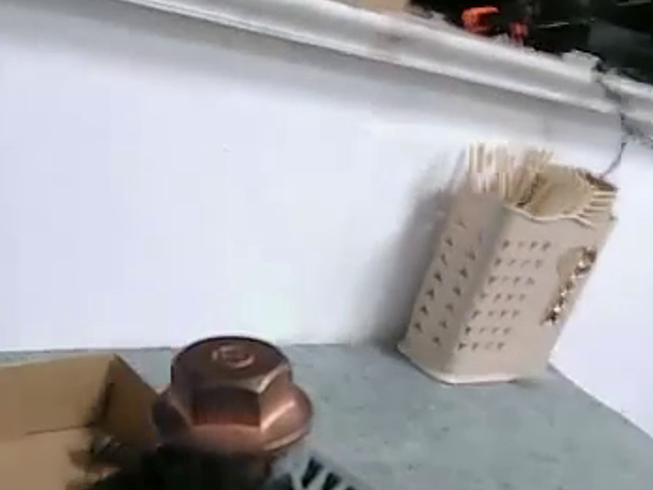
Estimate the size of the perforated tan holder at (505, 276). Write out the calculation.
Real size: about 15.0 cm
Edges: (467, 382), (531, 217)
Size in pixels = sqrt((531 - 467)^2 + (382 - 217)^2) = 177 px
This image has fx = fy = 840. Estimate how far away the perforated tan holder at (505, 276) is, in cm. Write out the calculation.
Depth = focal length * real size / size in pixels = 840 * 15.0 / 177 = 71.2 cm
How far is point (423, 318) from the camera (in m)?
0.727
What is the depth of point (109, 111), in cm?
52.9
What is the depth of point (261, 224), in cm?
63.1
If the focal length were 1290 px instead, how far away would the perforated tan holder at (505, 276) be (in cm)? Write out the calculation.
Depth = focal length * real size / size in pixels = 1290 * 15.0 / 177 = 109.3 cm
